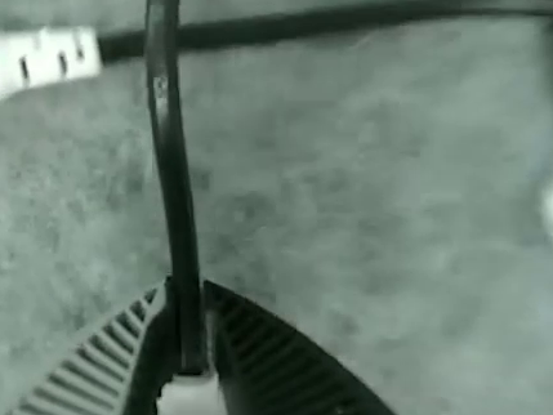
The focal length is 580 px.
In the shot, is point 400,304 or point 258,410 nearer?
point 258,410

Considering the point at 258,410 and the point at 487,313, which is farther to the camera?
the point at 487,313

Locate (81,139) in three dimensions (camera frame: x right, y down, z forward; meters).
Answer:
(-0.034, -0.012, 0.100)

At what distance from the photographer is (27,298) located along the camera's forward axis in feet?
0.35

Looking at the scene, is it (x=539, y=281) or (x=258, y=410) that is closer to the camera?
(x=258, y=410)

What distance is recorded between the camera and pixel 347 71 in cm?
10.1

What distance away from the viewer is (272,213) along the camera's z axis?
0.356 feet

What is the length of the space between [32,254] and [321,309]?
5.6 centimetres

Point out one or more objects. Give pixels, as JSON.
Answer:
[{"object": "black cord", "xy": [165, 125]}]

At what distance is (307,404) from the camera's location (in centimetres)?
8.6

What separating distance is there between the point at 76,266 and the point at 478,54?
0.266 ft

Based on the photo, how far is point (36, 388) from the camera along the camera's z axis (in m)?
0.09

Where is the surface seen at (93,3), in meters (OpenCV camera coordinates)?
(-0.030, -0.034, 0.093)

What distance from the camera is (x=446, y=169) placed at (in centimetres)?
11.0

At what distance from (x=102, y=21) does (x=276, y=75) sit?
3.1cm

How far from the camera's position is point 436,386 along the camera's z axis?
126 mm

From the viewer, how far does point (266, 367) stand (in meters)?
0.09

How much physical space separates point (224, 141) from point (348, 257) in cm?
3.2
